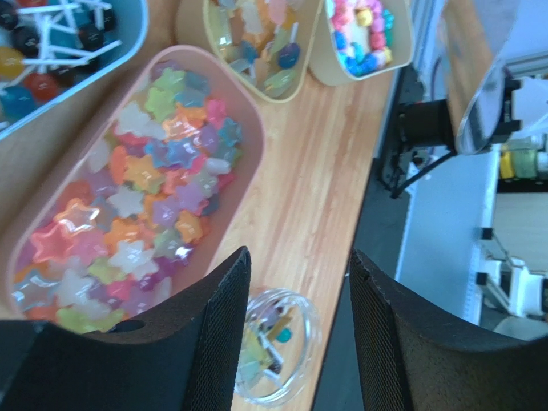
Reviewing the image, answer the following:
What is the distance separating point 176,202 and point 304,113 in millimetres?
186

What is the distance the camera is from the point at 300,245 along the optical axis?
1.239 feet

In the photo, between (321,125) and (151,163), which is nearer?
(151,163)

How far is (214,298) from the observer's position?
92mm

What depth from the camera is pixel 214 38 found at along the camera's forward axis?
0.280 meters

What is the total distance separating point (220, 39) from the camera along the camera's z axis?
0.284 meters

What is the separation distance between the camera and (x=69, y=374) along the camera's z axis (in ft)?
0.130

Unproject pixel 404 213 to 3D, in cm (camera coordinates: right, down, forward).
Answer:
(19.5, 1.1, 53.9)

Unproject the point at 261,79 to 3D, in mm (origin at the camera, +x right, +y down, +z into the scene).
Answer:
(-10, -105, 309)

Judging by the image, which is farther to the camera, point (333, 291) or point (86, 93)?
point (333, 291)

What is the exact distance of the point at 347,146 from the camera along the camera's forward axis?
438mm

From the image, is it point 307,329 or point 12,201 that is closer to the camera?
point 12,201

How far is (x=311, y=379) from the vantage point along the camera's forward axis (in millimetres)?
394

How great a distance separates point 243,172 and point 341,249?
0.196m

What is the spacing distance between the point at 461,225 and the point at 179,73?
66.7cm

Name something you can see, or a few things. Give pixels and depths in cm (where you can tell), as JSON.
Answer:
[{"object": "tan tray", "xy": [260, 42], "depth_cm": 31.6}, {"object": "pink tray", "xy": [132, 197], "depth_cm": 23.2}, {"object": "clear jar", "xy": [278, 347]}]

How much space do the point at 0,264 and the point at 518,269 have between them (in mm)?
1142

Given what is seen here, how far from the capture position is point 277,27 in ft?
1.066
